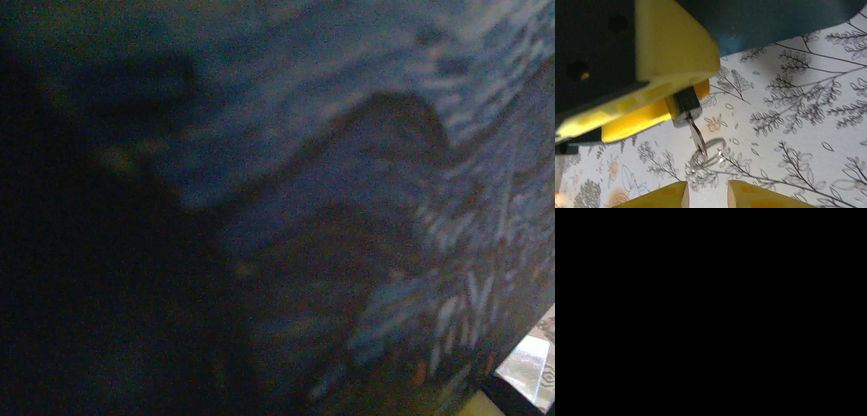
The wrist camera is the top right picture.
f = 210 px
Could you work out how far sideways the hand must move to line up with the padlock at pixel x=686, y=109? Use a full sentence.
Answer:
Centering the tool tip on the padlock at pixel x=686, y=109 calls for a sideways translation of 9 mm left.
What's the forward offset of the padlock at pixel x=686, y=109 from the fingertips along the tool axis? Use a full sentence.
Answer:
Depth-wise, along the approach, the padlock at pixel x=686, y=109 lies in front of the fingers by 7 mm.
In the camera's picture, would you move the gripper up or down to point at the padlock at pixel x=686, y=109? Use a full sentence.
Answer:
To be aimed dead at the padlock at pixel x=686, y=109, I should move in my camera view up.
